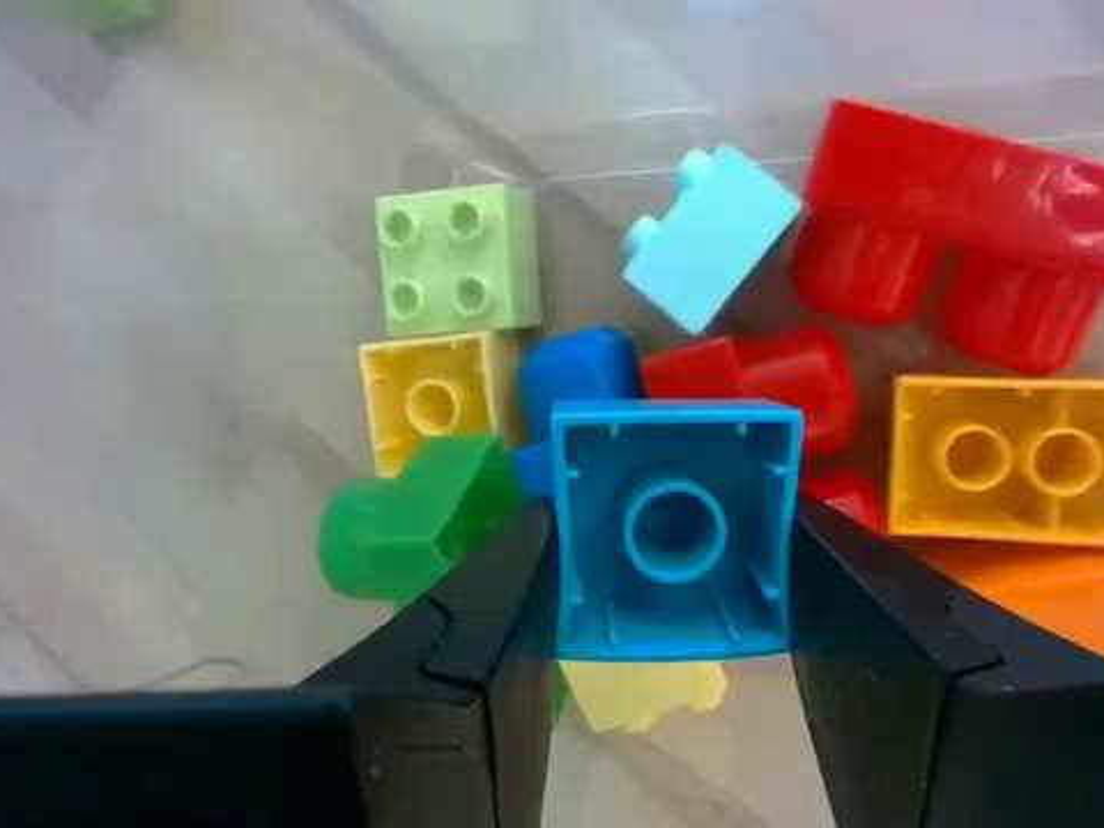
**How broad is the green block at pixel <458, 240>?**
about 3.5 centimeters

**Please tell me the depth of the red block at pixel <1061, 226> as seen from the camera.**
about 12.9 centimeters

